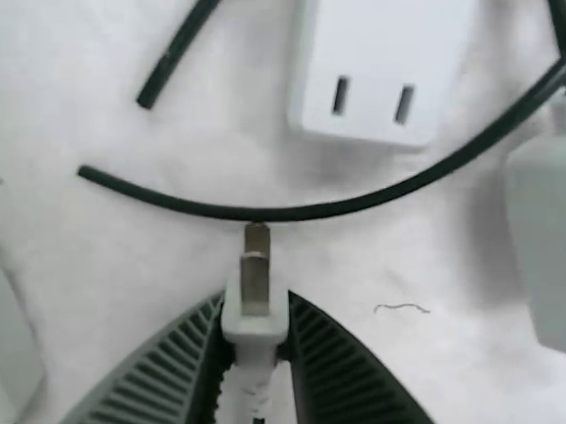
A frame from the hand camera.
| the surface at (375,29) range from camera (centimeters) | 7.8 |
| direct distance the surface at (375,29)–the surface at (228,385) (centimeters) | 10.0 |
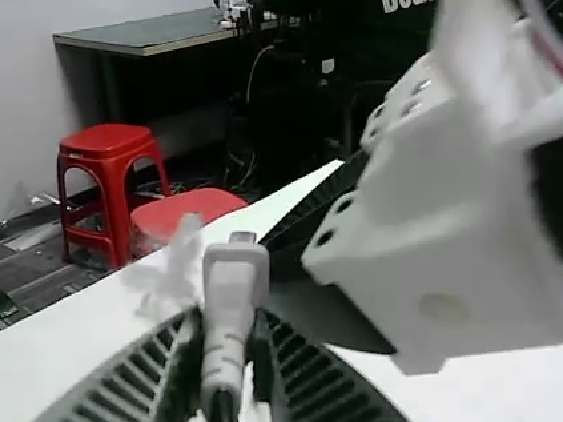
| the surface at (83,79) range from camera (centimeters) | 190.4 |
| direct distance the surface at (250,168)–the surface at (483,365) (centimeters) | 152.2 |
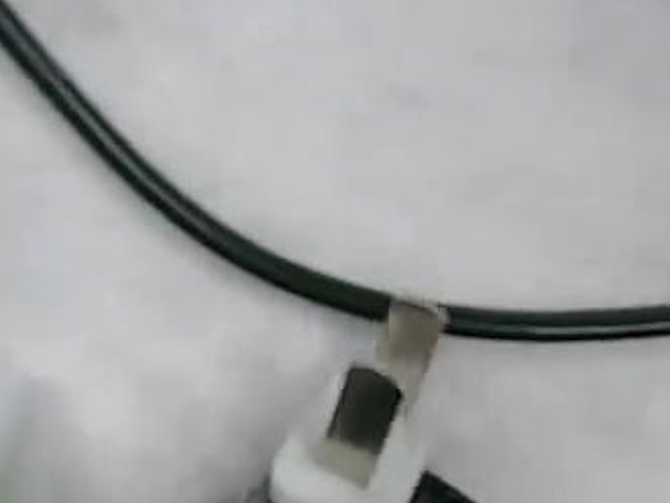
| the surface at (471,214) range from camera (centimeters) | 10.5 |
| direct distance the surface at (194,446)–the surface at (117,373) (centimeters) | 1.4 |
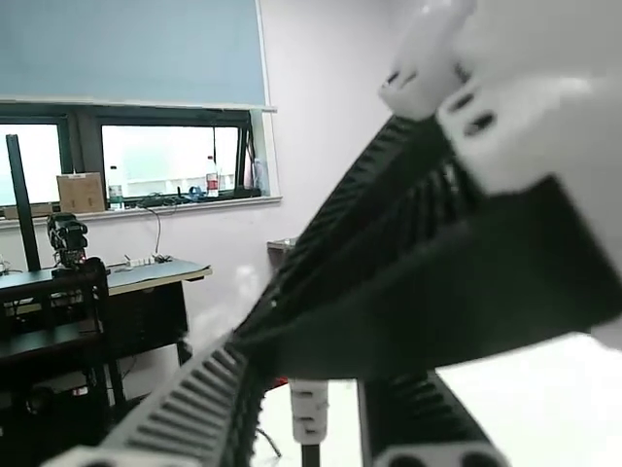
| the surface at (150,21) range from camera (centimeters) | 225.2 |
| direct distance the surface at (239,87)–the surface at (561,389) (centimeters) | 238.3 |
